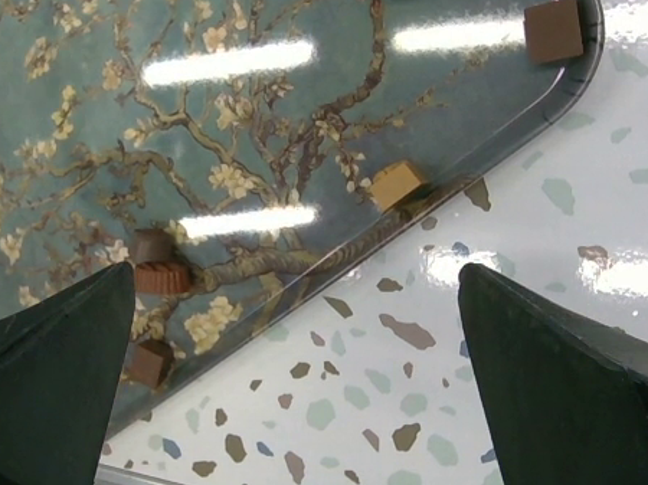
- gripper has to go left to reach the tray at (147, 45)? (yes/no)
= Yes.
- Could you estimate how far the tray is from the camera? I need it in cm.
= 32.4
